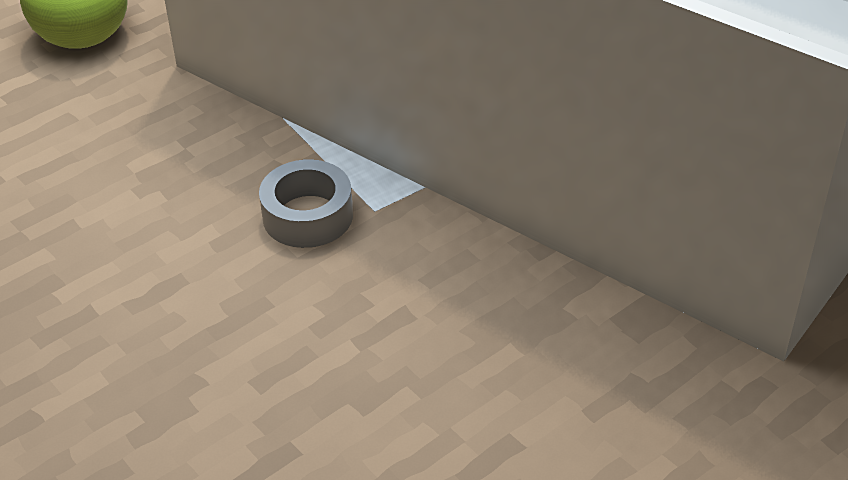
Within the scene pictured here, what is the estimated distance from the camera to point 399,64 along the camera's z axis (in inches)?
26.70

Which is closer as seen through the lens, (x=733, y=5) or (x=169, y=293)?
(x=169, y=293)

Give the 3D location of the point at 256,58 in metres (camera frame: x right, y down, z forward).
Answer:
(-0.094, -0.102, 0.752)

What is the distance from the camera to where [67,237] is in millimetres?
702

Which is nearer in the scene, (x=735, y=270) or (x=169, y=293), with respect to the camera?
(x=735, y=270)

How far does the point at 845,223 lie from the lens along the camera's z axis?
2.016 feet

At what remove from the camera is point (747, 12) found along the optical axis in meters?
0.832

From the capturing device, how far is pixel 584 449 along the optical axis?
59.8 cm

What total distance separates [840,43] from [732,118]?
279mm

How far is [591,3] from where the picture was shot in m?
0.576

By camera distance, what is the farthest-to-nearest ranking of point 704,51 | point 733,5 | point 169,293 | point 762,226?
point 733,5 > point 169,293 > point 762,226 > point 704,51

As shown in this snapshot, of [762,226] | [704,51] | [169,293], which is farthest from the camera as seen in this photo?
[169,293]

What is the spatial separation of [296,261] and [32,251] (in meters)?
0.139

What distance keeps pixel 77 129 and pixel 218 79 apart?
8.7 centimetres

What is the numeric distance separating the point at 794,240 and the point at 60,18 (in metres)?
0.446

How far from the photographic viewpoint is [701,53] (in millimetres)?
555

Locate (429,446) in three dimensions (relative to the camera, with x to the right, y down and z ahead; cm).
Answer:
(0.2, 9.3, 60.0)

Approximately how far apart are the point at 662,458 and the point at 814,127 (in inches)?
6.33

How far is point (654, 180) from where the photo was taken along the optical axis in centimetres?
61.5

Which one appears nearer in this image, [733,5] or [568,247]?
[568,247]

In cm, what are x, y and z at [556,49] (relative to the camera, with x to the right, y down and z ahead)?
(6.0, -8.6, 60.4)

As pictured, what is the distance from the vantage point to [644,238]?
0.641 metres
